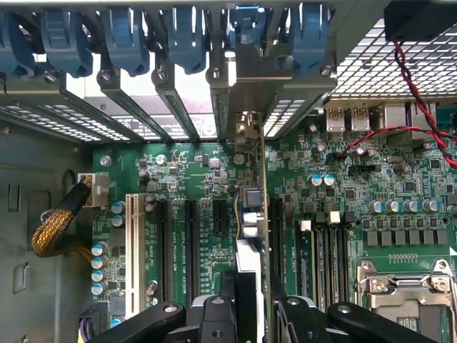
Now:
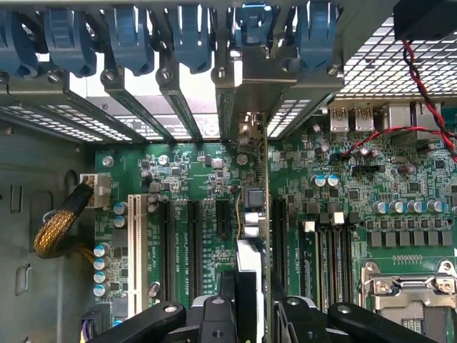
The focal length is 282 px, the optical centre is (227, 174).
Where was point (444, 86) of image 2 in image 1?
[438, 86]
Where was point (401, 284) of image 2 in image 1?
[397, 282]
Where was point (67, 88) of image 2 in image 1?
[64, 89]
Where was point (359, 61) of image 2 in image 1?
[353, 61]
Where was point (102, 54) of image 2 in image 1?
[98, 55]
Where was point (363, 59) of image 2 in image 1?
[357, 60]
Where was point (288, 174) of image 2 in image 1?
[285, 174]
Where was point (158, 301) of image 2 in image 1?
[155, 299]
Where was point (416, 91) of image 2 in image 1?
[410, 91]
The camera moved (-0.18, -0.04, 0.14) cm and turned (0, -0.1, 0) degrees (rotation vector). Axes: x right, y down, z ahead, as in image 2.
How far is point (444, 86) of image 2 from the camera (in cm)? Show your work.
Same point in image 1: (438, 86)
Lens distortion: small
Without the rotation = (438, 86) rotated by (0, 0.1, 0) degrees = (439, 86)
Disparity in x = 439 - 444 = -5 px, too small to triangulate
Depth: about 16.2 cm
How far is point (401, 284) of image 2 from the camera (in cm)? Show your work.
Same point in image 1: (397, 282)
Lens distortion: small
Without the rotation = (397, 282) rotated by (0, 0.1, 0) degrees = (398, 282)
Disparity in x = 398 - 401 = -3 px, too small to triangulate
Depth: about 20.1 cm
